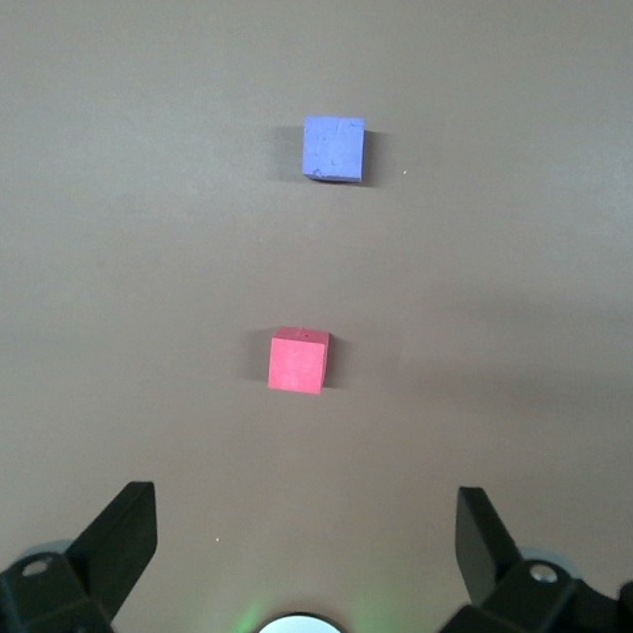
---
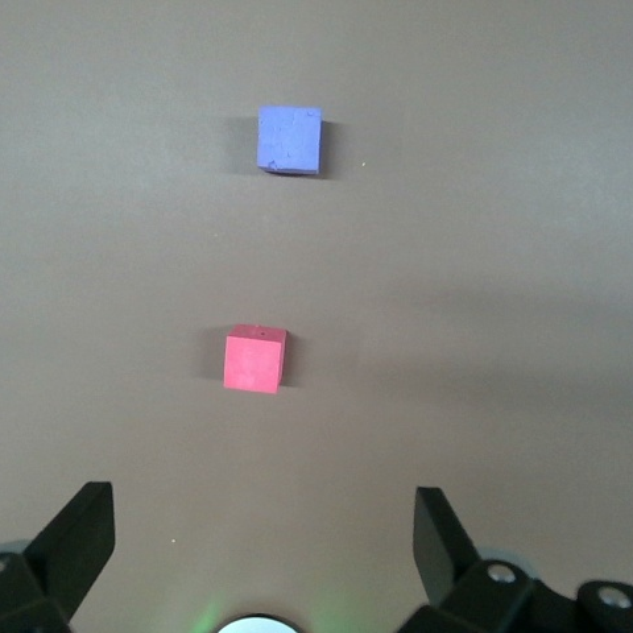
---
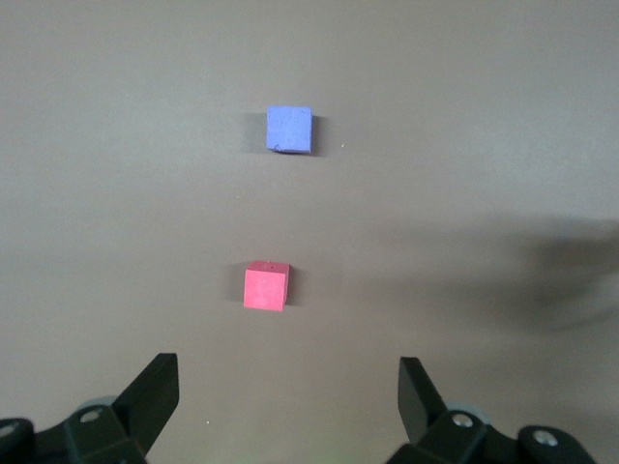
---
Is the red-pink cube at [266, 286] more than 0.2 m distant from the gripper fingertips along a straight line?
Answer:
Yes
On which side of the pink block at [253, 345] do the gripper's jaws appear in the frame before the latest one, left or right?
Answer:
Right
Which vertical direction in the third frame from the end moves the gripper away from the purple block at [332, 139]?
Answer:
Down
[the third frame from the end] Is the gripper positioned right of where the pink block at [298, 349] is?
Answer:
Yes
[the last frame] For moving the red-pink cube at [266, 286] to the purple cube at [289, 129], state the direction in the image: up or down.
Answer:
Up
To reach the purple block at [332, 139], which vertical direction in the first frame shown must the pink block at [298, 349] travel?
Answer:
Up
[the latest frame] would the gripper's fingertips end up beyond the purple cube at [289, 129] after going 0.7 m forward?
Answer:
Yes
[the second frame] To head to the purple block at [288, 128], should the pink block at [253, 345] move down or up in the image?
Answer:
Up
